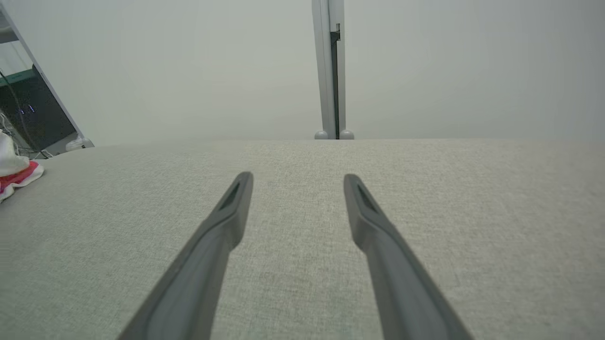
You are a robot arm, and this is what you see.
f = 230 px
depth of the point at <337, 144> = 34 centimetres.
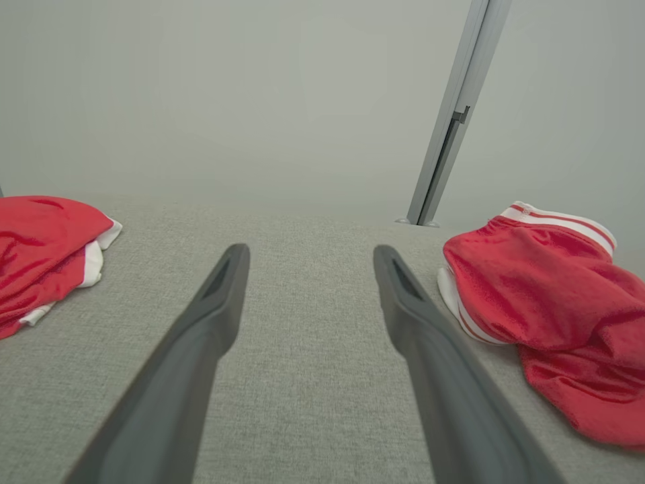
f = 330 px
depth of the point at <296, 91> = 64 centimetres.
